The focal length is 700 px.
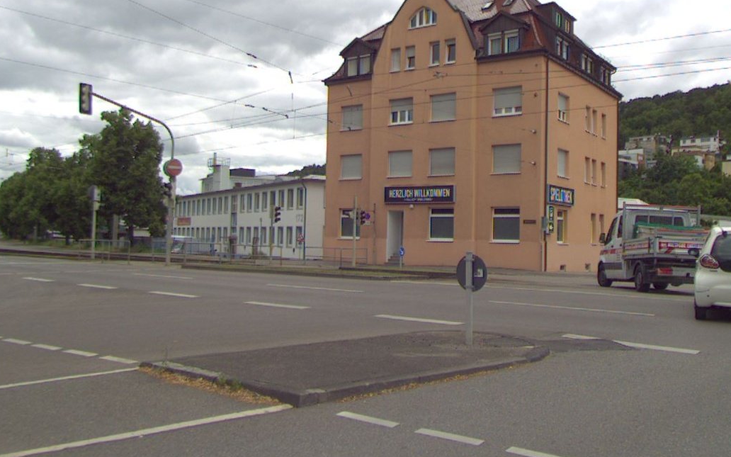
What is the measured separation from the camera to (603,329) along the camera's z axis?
9.26 m

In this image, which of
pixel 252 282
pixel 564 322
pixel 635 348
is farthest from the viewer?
pixel 252 282

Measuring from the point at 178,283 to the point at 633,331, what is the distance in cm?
1024

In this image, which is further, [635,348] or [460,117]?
[460,117]

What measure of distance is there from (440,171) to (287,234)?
26.0m

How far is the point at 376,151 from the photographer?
4432cm

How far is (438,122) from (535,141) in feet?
20.3

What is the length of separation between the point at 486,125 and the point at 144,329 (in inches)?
1304

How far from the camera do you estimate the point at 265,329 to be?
913 cm

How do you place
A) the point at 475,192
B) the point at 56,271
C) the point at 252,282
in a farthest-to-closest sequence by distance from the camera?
the point at 475,192, the point at 56,271, the point at 252,282

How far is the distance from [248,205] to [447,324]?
6347 centimetres

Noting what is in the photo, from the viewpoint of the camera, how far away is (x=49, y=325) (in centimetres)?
958

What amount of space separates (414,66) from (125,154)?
118 ft

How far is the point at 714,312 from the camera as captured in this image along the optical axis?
433 inches

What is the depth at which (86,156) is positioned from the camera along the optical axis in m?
67.5

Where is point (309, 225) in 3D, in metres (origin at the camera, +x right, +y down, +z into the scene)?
(-4.82, -0.26, 60.84)

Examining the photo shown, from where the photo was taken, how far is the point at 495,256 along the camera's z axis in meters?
39.5

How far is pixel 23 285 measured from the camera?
15266mm

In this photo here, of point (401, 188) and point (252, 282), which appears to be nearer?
point (252, 282)

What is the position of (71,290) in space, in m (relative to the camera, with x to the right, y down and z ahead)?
(-5.85, 1.19, 14.00)

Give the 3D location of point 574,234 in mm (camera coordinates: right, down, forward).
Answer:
(12942, 378, 43124)

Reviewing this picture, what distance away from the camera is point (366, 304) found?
1184cm

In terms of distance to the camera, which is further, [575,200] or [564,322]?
[575,200]
